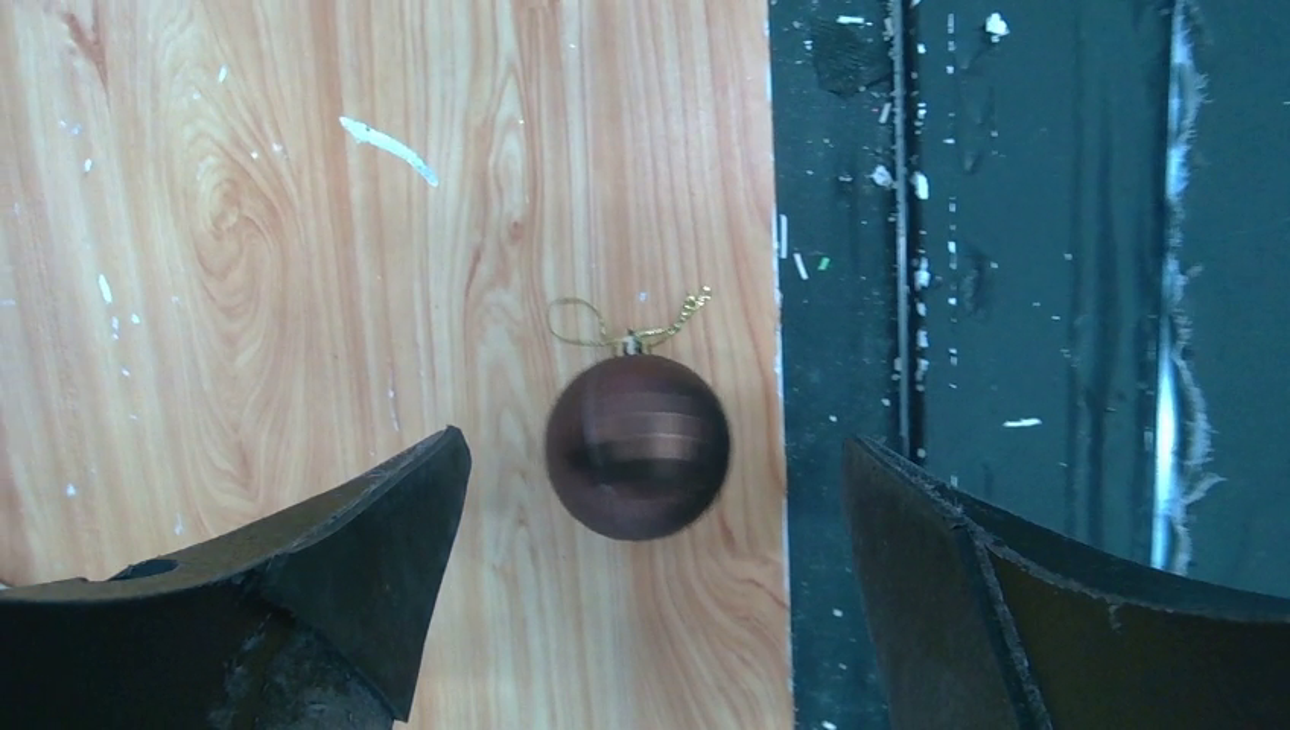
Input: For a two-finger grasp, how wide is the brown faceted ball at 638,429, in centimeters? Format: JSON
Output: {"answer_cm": 4.8}
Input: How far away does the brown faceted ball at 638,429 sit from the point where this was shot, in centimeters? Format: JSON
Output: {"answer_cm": 16.1}
